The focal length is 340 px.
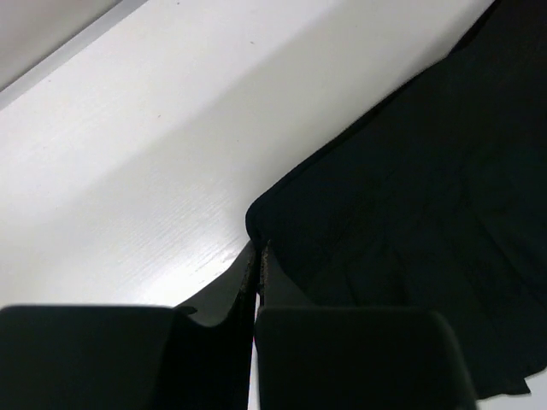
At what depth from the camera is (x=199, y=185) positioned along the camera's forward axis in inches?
13.58

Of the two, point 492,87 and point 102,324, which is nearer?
point 102,324

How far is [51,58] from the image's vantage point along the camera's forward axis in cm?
34.3

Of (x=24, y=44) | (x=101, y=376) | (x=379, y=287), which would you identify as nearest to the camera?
(x=101, y=376)

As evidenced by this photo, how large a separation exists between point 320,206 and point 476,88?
179mm

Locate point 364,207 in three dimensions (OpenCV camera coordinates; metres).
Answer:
(0.083, -0.001, 0.308)

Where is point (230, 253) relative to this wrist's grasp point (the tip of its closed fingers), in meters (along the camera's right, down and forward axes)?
(-0.038, 0.030, 0.195)

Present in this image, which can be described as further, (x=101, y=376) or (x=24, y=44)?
(x=24, y=44)

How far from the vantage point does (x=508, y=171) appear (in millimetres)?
299

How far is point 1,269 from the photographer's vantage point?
33.9cm

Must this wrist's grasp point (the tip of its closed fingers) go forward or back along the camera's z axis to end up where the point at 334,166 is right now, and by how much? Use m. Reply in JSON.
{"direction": "forward", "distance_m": 0.167}

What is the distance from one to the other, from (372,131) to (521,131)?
0.432 feet

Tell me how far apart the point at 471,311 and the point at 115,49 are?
42.4cm

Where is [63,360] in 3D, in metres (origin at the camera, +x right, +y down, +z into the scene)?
(-0.019, 0.014, 0.031)

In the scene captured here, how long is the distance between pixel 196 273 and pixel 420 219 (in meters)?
0.22

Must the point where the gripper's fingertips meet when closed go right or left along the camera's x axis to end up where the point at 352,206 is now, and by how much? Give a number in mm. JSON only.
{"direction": "right", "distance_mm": 78}

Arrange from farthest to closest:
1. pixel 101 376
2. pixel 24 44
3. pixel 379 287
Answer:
pixel 24 44 → pixel 379 287 → pixel 101 376

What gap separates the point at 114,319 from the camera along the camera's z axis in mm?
33

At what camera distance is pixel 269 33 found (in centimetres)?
34.9

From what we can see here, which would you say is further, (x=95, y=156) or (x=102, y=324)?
(x=95, y=156)

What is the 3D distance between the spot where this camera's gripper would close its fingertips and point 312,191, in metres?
0.17

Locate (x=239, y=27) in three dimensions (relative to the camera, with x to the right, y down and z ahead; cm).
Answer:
(-3.5, -18.9, 34.9)

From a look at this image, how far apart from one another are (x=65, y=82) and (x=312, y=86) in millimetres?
256

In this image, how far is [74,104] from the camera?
34.3 centimetres

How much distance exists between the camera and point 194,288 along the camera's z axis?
1.126ft

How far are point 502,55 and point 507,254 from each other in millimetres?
179

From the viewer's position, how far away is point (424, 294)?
0.29m
